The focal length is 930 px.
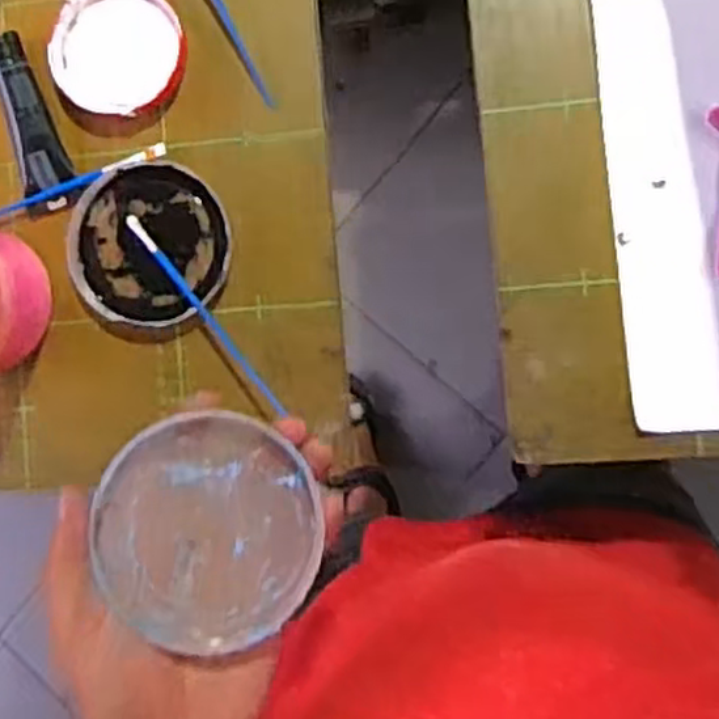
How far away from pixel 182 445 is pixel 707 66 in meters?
0.36

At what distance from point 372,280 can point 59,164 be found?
912mm

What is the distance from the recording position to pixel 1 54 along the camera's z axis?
20.75 inches

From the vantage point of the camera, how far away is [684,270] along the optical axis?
521 mm

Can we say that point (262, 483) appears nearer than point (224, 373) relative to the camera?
Yes

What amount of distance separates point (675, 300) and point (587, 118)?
11.1 cm

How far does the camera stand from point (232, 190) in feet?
1.77

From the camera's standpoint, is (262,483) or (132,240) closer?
(262,483)

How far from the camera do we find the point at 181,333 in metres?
0.55

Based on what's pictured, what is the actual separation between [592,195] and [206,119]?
228 mm

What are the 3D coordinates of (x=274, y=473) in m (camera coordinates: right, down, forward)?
(-0.036, 0.045, 0.392)

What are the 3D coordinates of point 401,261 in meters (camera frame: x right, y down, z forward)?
(0.060, -0.153, 1.402)

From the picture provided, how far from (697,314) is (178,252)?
29.3cm

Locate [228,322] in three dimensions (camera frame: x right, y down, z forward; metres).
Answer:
(-0.078, -0.023, 0.545)

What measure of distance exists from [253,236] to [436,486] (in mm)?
957

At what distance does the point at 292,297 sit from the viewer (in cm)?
54.4

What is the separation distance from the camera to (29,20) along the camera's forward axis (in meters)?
0.54

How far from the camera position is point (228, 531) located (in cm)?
38.9

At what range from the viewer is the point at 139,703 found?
0.37 metres

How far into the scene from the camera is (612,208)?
0.53 m

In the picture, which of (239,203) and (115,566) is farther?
(239,203)
